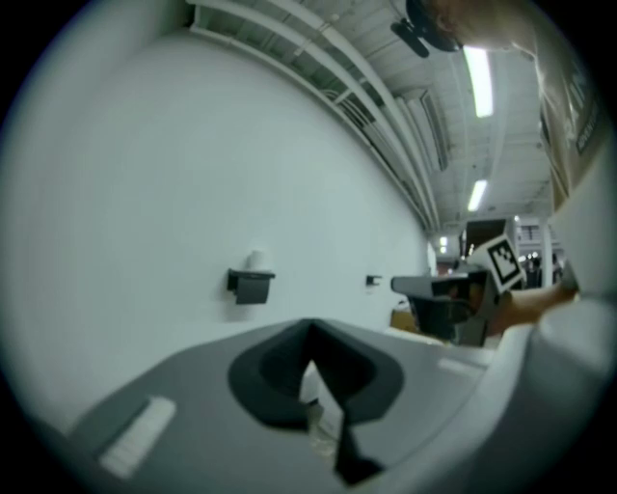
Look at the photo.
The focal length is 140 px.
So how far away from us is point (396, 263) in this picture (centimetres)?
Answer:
It's about 183.4 centimetres away.
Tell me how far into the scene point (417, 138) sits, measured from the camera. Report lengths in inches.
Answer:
Somewhere near 45.7 inches.
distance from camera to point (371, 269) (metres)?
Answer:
I'd estimate 1.324 metres.
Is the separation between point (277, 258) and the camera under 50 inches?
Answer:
Yes
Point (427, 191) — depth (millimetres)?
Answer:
Depth: 1985 millimetres.
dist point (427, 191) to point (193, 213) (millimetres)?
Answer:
It's about 2991 millimetres.
